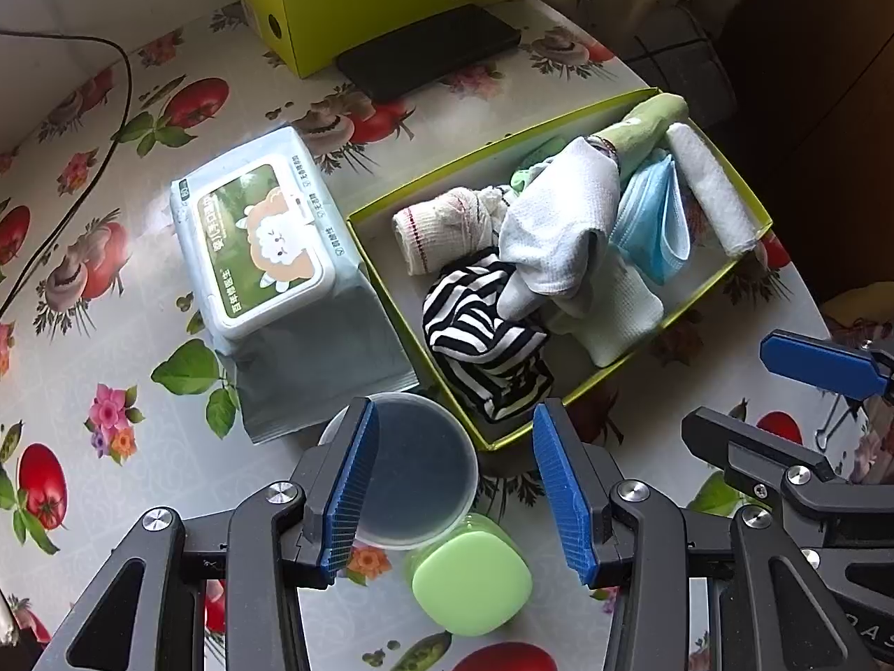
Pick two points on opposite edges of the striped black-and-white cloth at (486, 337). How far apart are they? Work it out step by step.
Real span ≈ 8.7 cm
Edges: (449, 266), (524, 410)
Span in pixels = sqrt((524 - 449)^2 + (410 - 266)^2) = 162 px
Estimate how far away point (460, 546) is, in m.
0.16
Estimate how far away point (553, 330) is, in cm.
24.0
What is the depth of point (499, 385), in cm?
21.6
